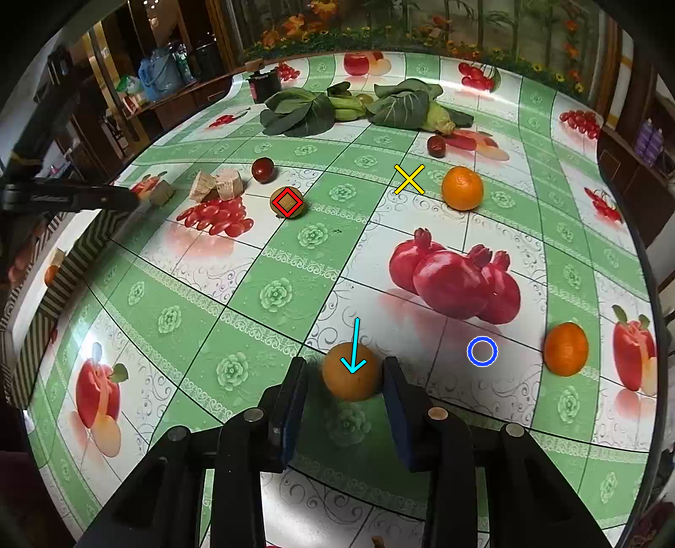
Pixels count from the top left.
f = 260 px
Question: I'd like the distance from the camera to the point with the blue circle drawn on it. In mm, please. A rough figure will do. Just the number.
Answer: 126

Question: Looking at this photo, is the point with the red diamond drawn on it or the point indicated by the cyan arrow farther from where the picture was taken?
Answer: point with the red diamond drawn on it

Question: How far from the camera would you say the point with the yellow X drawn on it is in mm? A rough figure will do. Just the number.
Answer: 198

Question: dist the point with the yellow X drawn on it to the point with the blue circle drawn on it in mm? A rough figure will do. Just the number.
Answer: 150

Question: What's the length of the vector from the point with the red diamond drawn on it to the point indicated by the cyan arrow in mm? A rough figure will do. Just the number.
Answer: 124

